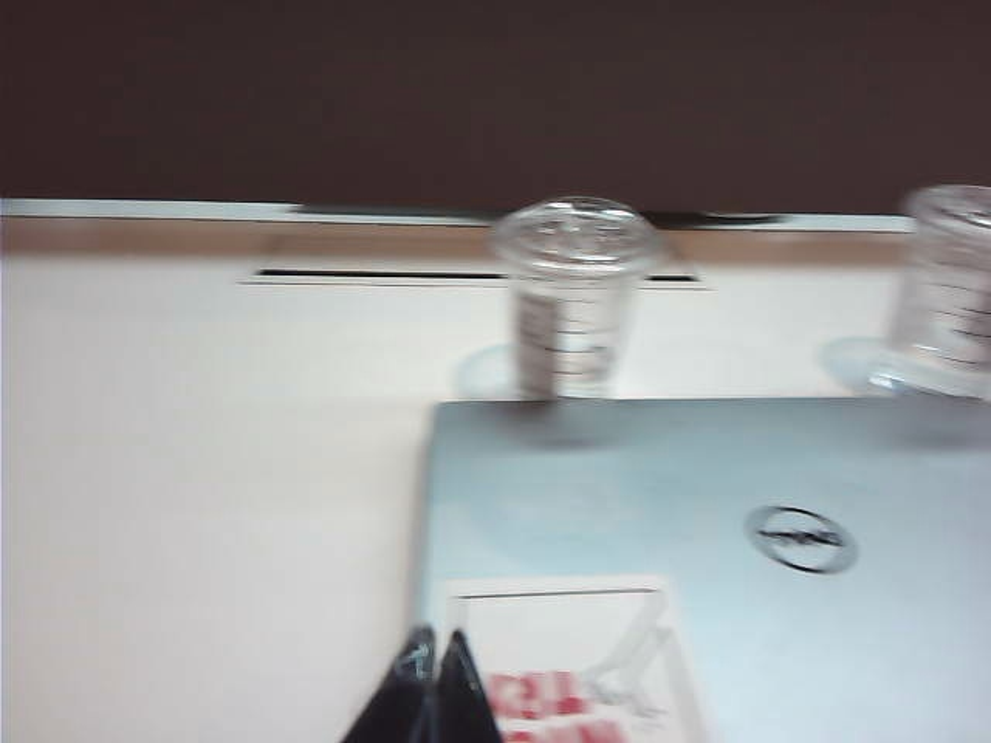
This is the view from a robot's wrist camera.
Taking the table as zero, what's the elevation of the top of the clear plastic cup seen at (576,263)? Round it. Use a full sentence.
The top of the clear plastic cup seen at (576,263) is 11 centimetres above the table.
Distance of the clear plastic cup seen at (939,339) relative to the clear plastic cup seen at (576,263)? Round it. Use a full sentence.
The clear plastic cup seen at (939,339) lies at a distance from the clear plastic cup seen at (576,263) of about 23 centimetres.
